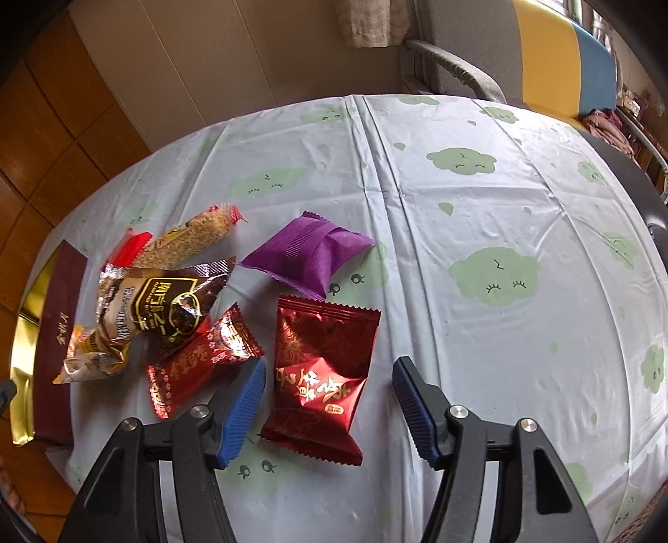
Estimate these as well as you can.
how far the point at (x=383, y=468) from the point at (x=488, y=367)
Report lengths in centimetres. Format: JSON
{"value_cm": 7.6}
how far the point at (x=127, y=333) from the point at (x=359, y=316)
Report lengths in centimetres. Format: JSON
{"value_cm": 14.4}
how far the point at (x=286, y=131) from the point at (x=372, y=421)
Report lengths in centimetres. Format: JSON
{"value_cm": 29.2}
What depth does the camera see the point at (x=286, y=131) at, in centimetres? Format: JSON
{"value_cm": 25.2}
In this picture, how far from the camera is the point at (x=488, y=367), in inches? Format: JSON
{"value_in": 4.5}
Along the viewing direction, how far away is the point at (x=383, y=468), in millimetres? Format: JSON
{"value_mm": 102}
